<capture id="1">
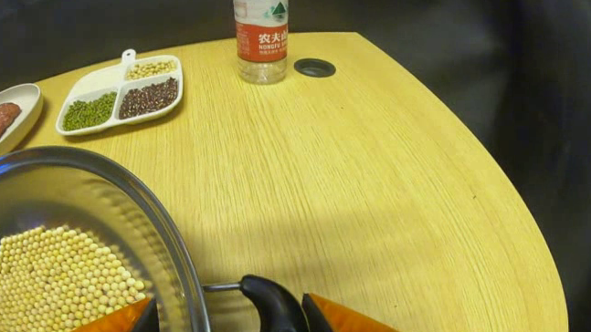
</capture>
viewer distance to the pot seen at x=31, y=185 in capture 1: 152 mm
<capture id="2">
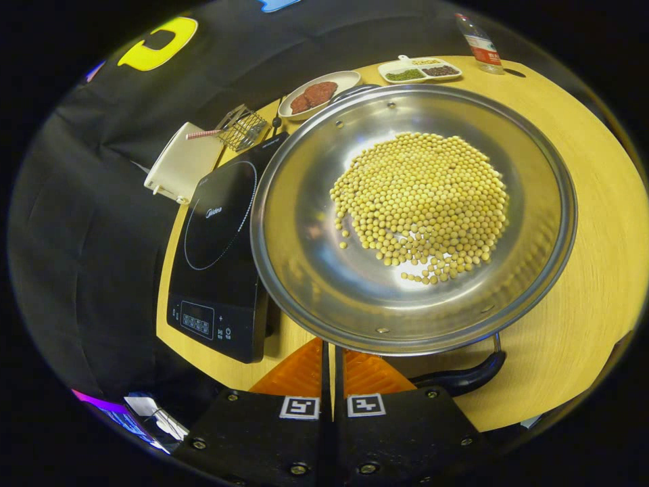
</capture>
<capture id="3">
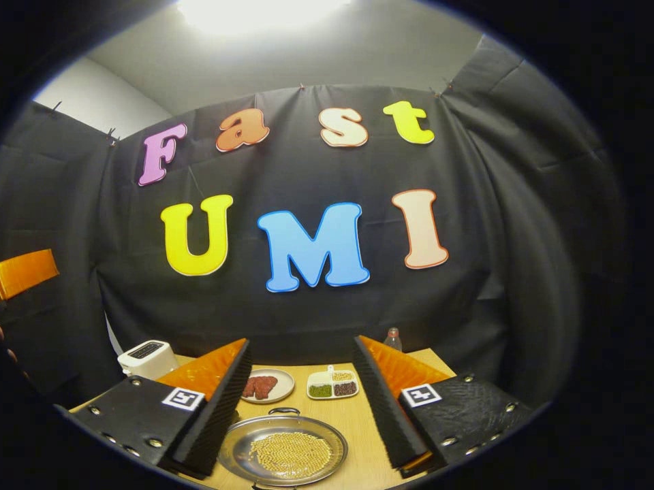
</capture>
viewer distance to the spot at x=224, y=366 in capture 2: 279 mm
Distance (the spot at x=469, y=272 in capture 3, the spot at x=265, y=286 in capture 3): 767 mm
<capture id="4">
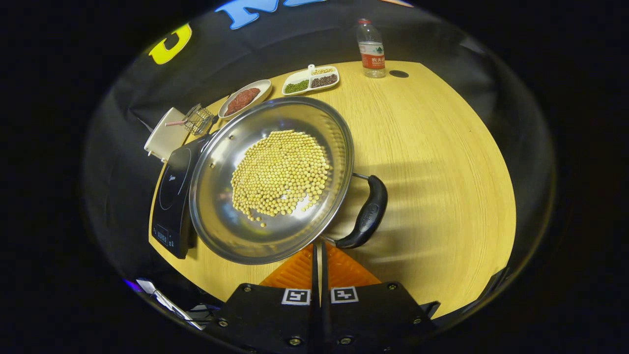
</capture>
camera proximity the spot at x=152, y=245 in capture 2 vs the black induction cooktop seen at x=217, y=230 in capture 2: the black induction cooktop seen at x=217, y=230 in capture 2
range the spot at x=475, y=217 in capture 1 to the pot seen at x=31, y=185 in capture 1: 364 mm
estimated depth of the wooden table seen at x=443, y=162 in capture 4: 183 mm
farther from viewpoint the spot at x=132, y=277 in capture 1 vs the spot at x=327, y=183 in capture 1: the spot at x=327, y=183 in capture 1
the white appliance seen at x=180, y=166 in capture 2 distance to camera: 404 mm
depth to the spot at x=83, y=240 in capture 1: 163 mm
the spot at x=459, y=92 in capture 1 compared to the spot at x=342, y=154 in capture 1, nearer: the spot at x=342, y=154 in capture 1
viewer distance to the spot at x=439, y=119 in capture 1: 314 mm
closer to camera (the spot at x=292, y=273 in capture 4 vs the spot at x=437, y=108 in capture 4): the spot at x=292, y=273 in capture 4
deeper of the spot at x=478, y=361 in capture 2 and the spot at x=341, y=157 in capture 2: the spot at x=341, y=157 in capture 2
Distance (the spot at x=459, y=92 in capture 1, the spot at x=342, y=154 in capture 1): 525 mm
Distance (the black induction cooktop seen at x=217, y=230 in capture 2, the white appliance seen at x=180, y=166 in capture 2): 282 mm
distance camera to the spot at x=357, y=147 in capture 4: 239 mm
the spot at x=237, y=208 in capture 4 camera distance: 232 mm
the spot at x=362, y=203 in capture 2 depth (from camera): 214 mm
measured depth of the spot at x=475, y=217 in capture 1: 220 mm
